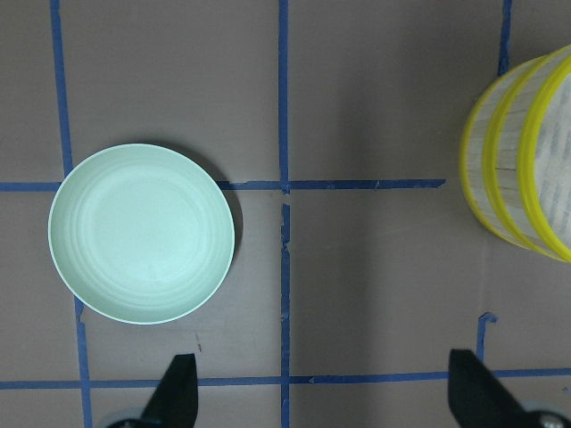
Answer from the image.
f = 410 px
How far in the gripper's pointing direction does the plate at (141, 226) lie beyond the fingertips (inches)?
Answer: 12.2 in
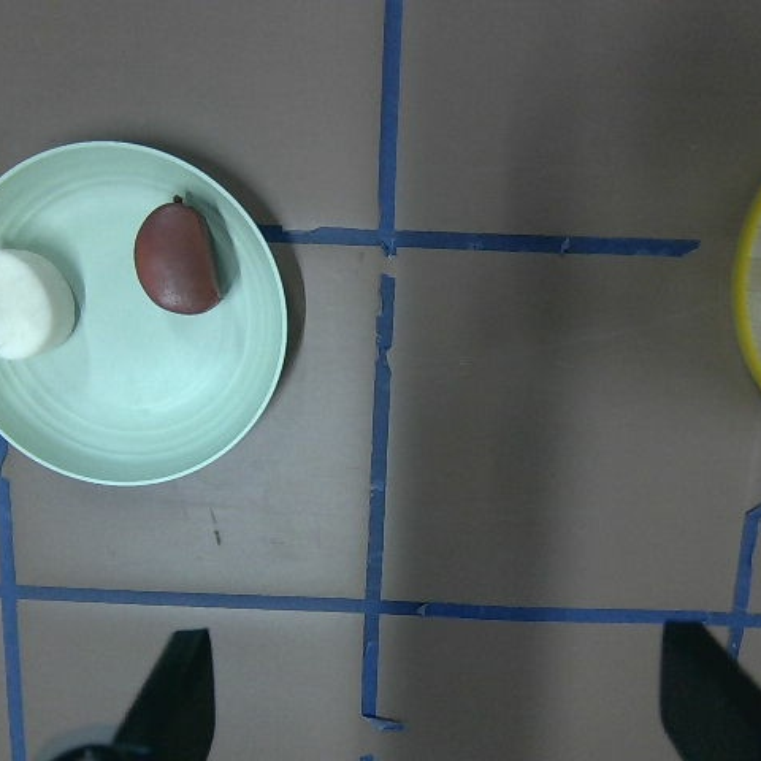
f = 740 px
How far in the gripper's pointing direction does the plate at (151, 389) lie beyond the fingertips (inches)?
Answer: 11.8 in
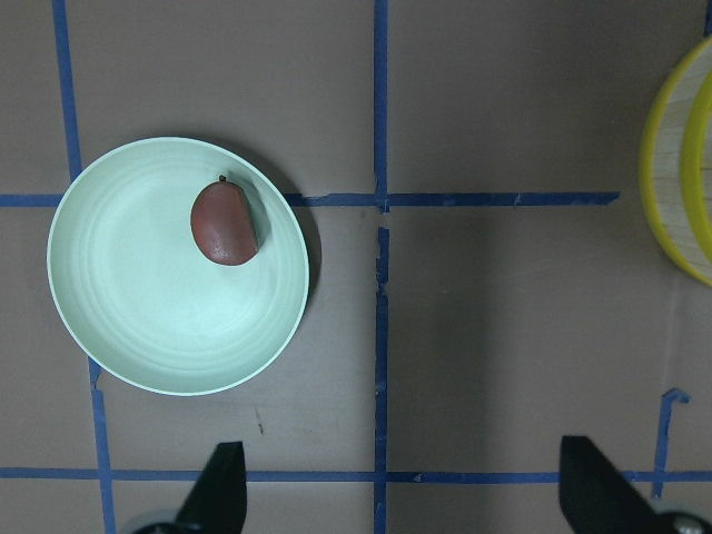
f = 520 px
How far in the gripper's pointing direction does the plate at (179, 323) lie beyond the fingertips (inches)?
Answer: 10.3 in
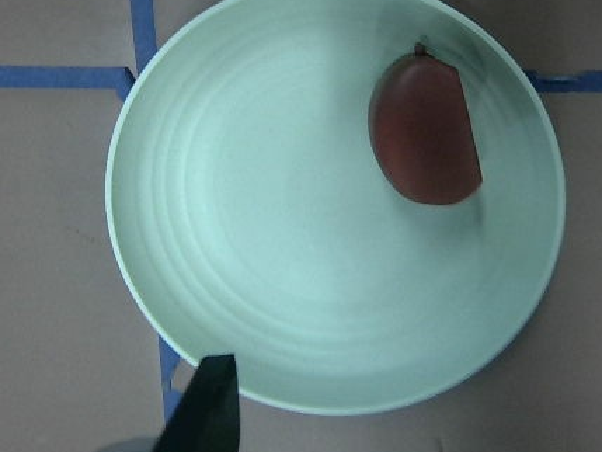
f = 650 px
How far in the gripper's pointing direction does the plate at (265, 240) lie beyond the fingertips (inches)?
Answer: 5.8 in
